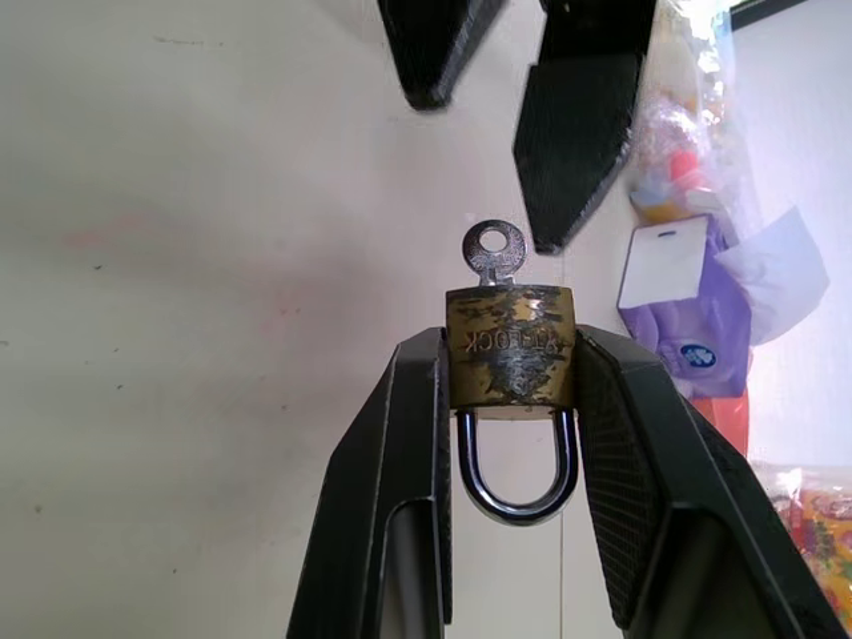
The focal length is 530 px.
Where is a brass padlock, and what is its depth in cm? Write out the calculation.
Position in the image: (510, 332)
Edges: (508, 223), (514, 523)
Size in pixels = √((514 − 508)² + (523 − 223)²) = 300 px
True size ≈ 5.5 cm
Distance from the camera = focal length × true size / size in pixels = 530 × 5.5 / 300 = 9.7 cm
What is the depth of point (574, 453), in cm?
8.5
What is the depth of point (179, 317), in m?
0.14
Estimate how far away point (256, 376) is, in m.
0.15
